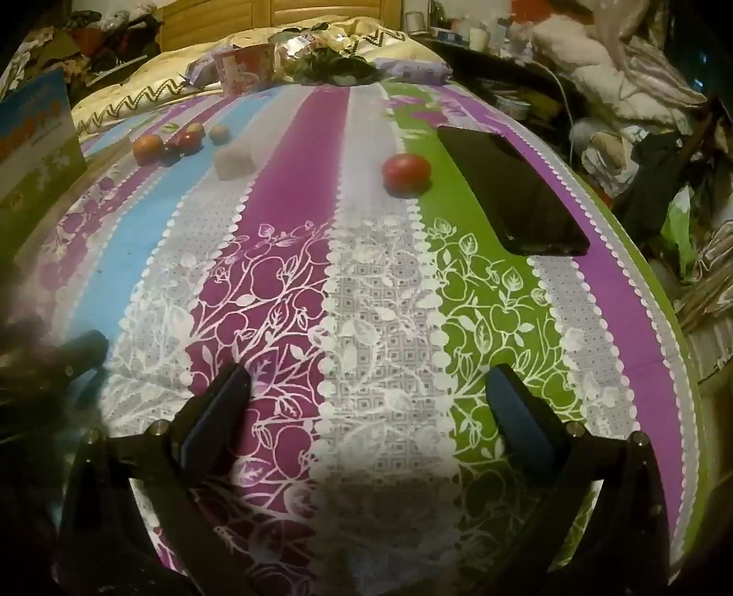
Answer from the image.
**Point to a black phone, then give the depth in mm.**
513,188, 171 mm

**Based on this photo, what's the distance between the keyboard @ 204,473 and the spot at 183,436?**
This photo doesn't show any keyboard.

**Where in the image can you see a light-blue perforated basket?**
I don't see a light-blue perforated basket.

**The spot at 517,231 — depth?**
145 mm.

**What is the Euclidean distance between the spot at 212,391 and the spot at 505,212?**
180 mm.

